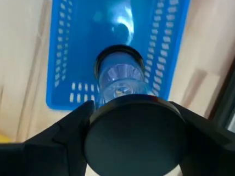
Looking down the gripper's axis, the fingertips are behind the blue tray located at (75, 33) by 4.0 in.
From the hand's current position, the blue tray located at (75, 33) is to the left.
